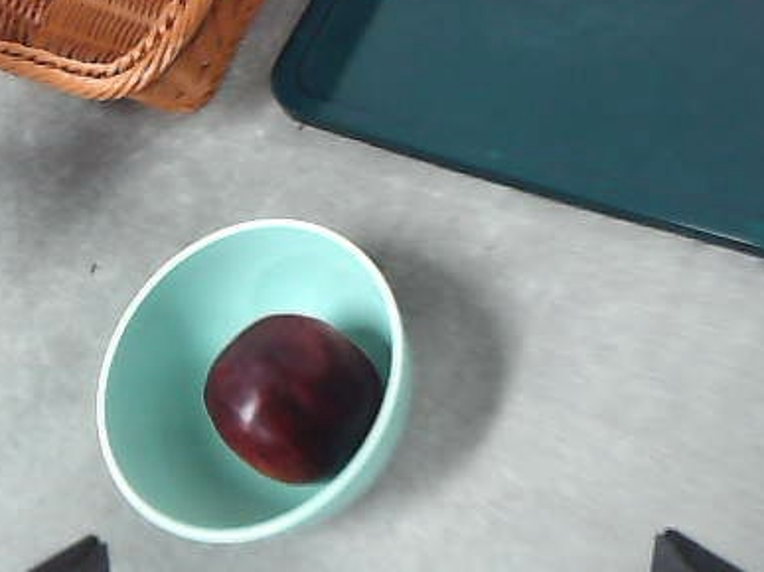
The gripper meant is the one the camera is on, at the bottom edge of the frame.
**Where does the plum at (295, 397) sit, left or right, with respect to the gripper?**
left

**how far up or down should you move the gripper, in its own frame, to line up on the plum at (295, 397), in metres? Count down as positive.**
0.054

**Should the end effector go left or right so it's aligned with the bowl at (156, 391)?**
left

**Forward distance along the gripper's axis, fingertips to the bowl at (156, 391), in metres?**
0.214

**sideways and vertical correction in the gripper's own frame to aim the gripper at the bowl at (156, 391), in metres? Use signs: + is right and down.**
[-0.088, 0.069]

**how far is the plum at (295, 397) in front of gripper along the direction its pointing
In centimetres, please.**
17.4

